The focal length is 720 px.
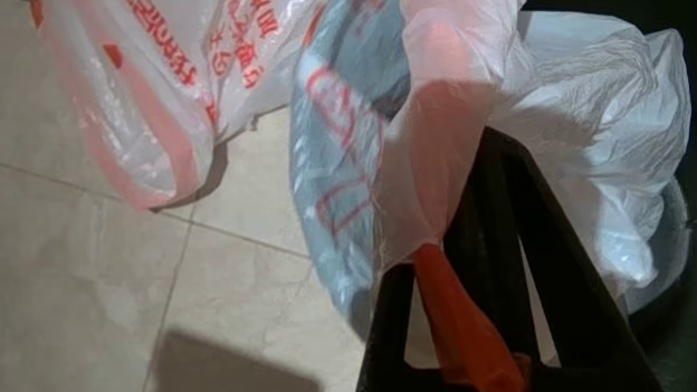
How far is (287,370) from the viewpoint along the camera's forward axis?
2.007ft

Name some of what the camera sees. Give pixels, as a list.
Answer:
- orange hem (467, 330)

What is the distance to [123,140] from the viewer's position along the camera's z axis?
625mm

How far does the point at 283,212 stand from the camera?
0.622 metres

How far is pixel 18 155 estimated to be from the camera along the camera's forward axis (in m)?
0.679

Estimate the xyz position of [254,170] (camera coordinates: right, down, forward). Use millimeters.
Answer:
(-80, -22, 626)

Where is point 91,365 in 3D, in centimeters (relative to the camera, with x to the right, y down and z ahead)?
(-22.6, 15.0, 66.1)

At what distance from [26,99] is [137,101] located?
13.3 cm

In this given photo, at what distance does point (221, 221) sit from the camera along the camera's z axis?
63.1 cm

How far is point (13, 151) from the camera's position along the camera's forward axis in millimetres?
680

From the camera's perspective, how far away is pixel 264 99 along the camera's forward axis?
0.611 metres

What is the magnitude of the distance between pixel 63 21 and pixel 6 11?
0.072m

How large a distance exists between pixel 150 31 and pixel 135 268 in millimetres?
206

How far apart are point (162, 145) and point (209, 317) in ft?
0.506

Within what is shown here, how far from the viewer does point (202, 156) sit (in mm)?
585
